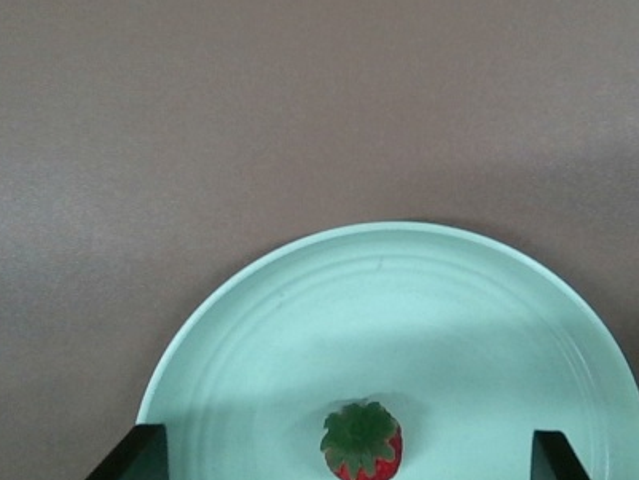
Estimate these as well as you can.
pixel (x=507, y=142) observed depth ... 9.8 in.
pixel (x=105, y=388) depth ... 10.4 in.
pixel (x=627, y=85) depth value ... 9.6 in.
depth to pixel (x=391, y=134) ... 9.9 in.
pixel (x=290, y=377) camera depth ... 10.0 in.
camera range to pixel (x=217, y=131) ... 10.1 in.
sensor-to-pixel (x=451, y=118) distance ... 9.8 in.
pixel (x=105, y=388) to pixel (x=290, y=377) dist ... 3.0 in.
